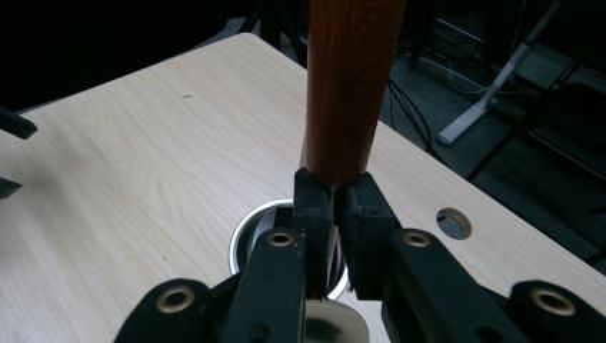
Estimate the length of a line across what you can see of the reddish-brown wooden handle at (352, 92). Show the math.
Real span ≈ 1.8 cm
Edge pixels: (307, 91), (383, 94)
Apparent span = √((383 − 307)² + (94 − 91)²) = 76 px
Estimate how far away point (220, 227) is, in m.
0.385
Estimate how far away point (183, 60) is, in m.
0.585
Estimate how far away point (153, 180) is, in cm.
41.7
